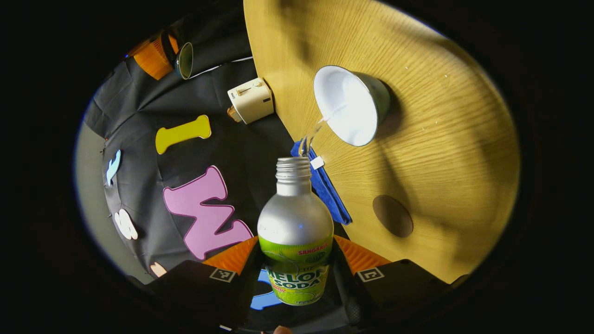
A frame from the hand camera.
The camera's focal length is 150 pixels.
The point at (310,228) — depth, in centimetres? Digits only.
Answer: 9.1
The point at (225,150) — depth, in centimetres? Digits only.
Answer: 57.9
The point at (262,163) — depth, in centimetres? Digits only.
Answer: 59.3
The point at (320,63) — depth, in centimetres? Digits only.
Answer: 17.1
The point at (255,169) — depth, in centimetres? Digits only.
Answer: 58.1
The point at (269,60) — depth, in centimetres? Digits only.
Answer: 32.9
